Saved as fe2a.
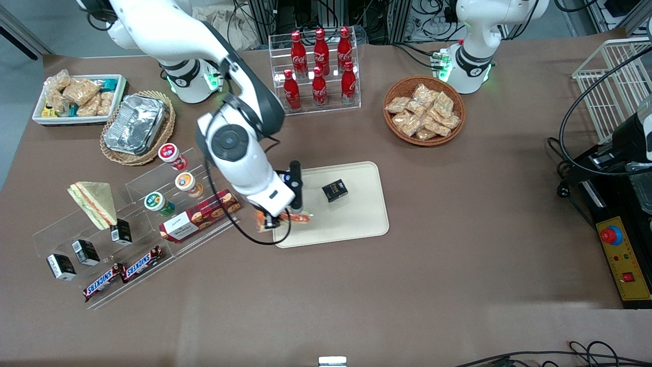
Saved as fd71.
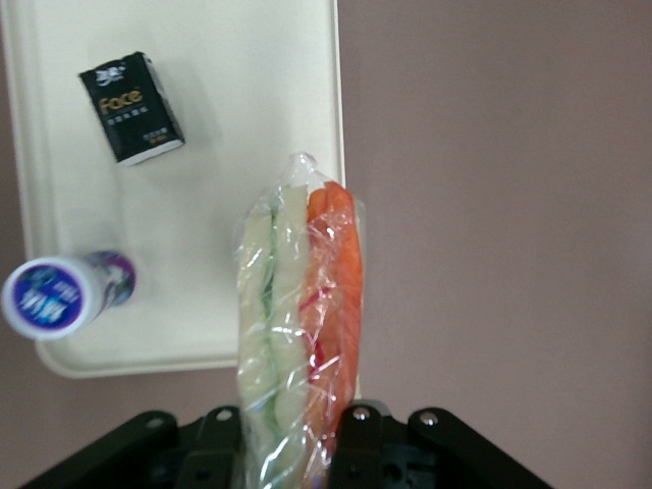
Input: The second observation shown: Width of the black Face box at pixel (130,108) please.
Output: roughly 0.051 metres
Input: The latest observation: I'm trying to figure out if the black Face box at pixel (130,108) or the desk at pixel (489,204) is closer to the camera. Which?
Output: the black Face box
